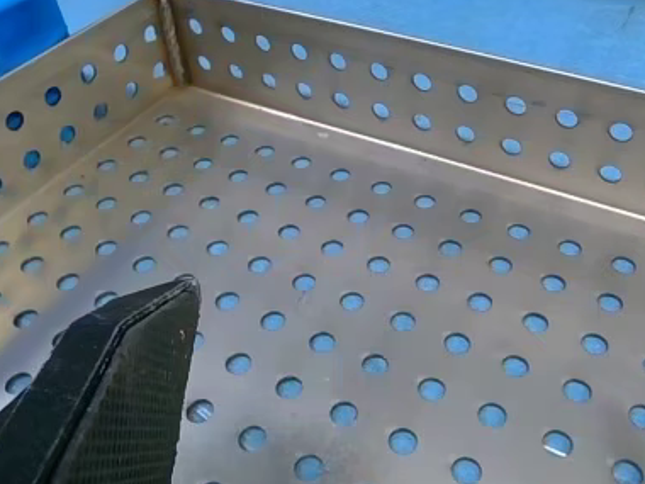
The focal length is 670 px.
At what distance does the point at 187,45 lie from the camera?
0.241 metres

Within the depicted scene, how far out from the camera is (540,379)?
15.0 centimetres

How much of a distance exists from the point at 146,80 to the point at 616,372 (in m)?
0.180

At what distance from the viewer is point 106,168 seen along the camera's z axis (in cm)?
22.0

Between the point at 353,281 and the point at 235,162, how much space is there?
6.5cm

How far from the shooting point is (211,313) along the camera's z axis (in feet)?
0.565

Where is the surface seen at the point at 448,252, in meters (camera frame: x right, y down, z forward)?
(0.035, 0.003, 0.182)

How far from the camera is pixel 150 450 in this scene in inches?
3.07

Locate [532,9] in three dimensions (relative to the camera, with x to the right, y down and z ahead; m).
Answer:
(0.088, -0.097, 0.272)

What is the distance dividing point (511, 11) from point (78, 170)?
0.183 meters

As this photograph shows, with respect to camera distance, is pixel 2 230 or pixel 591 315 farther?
pixel 2 230

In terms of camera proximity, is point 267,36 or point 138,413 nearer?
point 138,413

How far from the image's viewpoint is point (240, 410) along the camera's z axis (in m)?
0.151

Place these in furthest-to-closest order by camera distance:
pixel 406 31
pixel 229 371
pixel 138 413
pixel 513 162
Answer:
1. pixel 406 31
2. pixel 513 162
3. pixel 229 371
4. pixel 138 413

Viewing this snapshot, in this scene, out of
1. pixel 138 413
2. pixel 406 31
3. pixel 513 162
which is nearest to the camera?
pixel 138 413

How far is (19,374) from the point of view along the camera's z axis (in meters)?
0.163

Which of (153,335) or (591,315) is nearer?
(153,335)

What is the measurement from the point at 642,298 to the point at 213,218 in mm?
119

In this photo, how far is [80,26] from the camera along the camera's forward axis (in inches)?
11.58

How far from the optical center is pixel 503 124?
19.4 centimetres

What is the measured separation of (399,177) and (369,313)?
5.4 cm

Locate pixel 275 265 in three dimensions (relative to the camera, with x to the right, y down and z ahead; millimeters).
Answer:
(-12, 7, 182)

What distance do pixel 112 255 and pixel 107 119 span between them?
0.204 ft
